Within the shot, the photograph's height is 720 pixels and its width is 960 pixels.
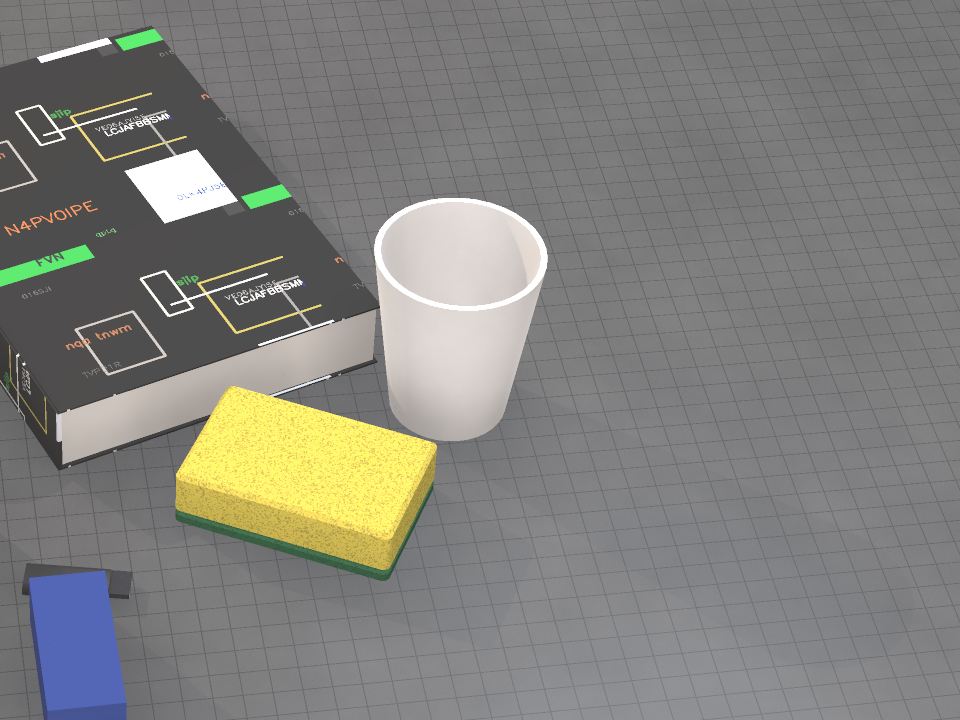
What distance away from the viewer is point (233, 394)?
1407 mm

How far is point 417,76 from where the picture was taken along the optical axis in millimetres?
1641

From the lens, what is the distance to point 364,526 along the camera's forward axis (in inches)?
53.22

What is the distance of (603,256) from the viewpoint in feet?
5.065

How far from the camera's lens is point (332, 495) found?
1.364 metres

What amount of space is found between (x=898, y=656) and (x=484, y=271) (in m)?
0.262

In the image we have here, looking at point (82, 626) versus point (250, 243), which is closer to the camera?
point (82, 626)

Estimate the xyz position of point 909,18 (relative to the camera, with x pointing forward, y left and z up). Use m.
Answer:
(1.714, -0.237, 0.188)

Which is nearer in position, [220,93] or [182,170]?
[182,170]

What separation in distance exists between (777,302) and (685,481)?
0.139 m

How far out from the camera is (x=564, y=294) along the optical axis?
152.0 centimetres

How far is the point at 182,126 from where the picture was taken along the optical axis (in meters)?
1.538

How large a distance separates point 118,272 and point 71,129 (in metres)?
0.110

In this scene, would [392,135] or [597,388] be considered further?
[392,135]

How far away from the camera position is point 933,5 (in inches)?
67.90

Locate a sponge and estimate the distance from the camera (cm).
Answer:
(306, 482), 136.9 cm

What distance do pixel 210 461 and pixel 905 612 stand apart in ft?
1.033

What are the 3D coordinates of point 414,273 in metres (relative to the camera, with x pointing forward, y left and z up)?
(1.437, 0.030, 0.040)
